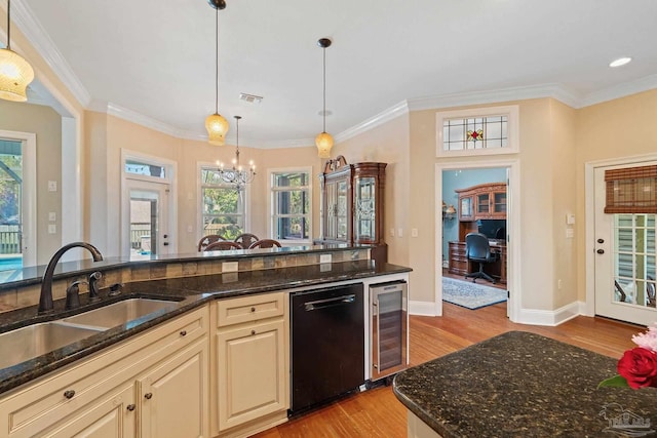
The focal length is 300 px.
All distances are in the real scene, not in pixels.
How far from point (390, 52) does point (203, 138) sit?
411cm

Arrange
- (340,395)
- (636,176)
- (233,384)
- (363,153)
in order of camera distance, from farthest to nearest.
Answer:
(363,153)
(636,176)
(340,395)
(233,384)

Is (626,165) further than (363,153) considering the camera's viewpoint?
No

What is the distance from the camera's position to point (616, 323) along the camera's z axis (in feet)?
12.2

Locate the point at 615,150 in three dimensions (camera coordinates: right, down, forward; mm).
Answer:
(3576, -857, 3721)

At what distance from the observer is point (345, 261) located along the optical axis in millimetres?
2934

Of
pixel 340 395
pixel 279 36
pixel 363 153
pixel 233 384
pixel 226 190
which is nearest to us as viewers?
pixel 233 384

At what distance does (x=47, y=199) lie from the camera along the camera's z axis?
3.87 meters

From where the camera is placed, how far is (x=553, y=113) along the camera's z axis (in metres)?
3.69

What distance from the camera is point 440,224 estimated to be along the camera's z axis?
4043 mm

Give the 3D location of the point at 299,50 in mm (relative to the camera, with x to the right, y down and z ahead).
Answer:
(-283, -1630, 2891)

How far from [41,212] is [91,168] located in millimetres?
796

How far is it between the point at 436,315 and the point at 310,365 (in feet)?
8.35

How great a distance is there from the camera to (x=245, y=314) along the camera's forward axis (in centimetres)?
182

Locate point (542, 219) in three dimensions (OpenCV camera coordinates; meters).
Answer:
(2.65, 0.00, 3.70)

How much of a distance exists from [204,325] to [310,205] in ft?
15.2

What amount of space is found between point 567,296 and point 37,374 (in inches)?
198

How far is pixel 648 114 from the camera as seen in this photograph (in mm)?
3451

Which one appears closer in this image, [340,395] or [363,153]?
[340,395]

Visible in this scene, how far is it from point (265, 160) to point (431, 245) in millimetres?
3915

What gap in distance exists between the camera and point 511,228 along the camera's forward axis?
150 inches

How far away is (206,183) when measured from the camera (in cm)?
586

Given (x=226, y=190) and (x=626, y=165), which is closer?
(x=626, y=165)
